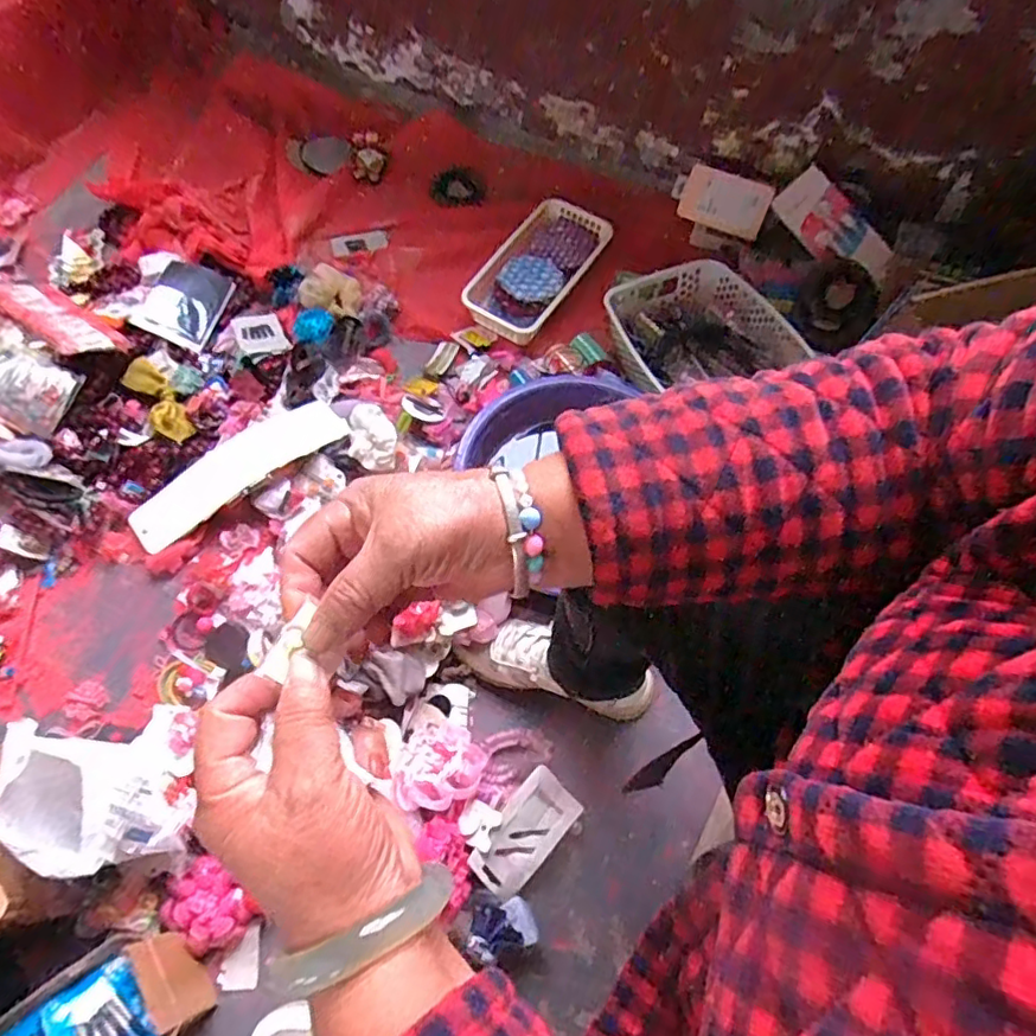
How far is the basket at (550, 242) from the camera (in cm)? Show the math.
Edges: (581, 207), (485, 329)
True size: about 24.5 cm
Size in pixels = sqrt((581 - 485)^2 + (329 - 207)^2) = 155 px
Focal length: about 660 px
Distance from the camera = focal length * true size / size in pixels = 660 * 24.5 / 155 = 104.3 cm
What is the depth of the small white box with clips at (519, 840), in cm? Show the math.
Edges: (561, 783), (483, 885)
True size: about 13.5 cm
Size in pixels = sqrt((561 - 483)^2 + (885 - 783)^2) = 128 px
Distance from the camera = focal length * true size / size in pixels = 660 * 13.5 / 128 = 69.6 cm
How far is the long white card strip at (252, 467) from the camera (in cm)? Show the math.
Edges: (133, 533), (332, 410)
True size: about 30.7 cm
Size in pixels = sqrt((332 - 133)^2 + (533 - 410)^2) = 234 px
Distance from the camera = focal length * true size / size in pixels = 660 * 30.7 / 234 = 86.6 cm
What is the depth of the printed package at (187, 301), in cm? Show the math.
Edges: (200, 265), (164, 340)
True size: about 12.7 cm
Size in pixels = sqrt((200 - 164)^2 + (340 - 265)^2) = 83 px
Distance from the camera = focal length * true size / size in pixels = 660 * 12.7 / 83 = 101.0 cm
